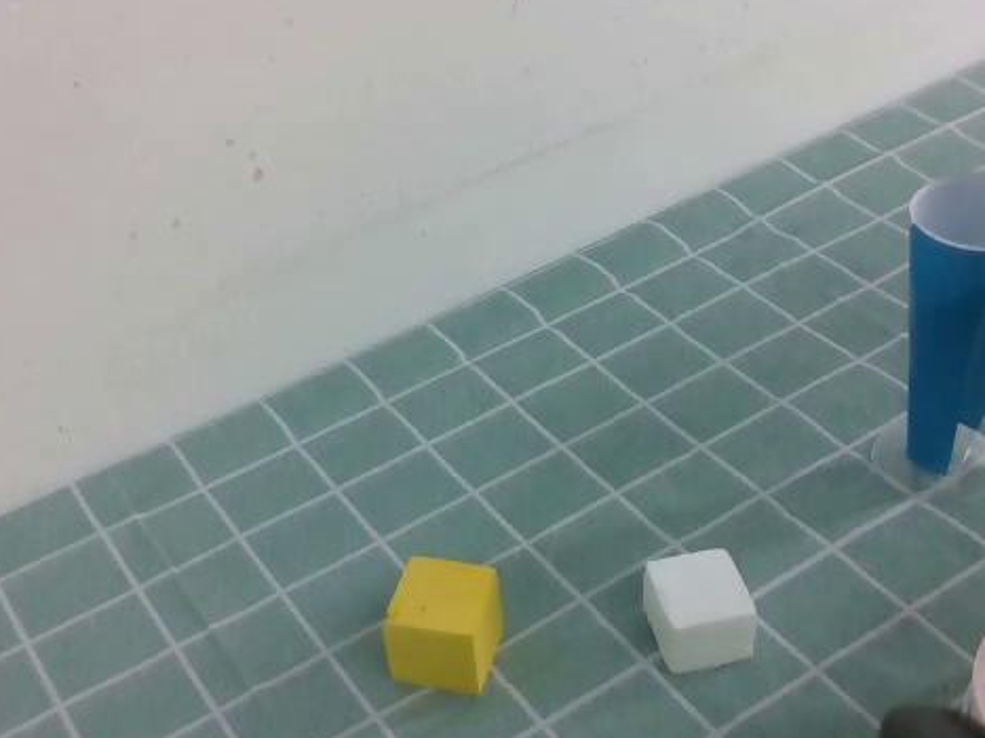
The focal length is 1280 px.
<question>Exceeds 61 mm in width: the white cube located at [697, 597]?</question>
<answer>No.</answer>
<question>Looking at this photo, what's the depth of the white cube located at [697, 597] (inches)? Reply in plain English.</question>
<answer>In this image, the depth of the white cube located at [697, 597] is roughly 18.9 in.</answer>
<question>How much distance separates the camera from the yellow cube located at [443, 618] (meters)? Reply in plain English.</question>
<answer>From where the picture was taken, the yellow cube located at [443, 618] is about 0.478 m away.</answer>
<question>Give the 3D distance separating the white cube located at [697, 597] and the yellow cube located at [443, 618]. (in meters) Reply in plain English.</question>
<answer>The vector from the white cube located at [697, 597] to the yellow cube located at [443, 618] has a length of 0.095 m.</answer>
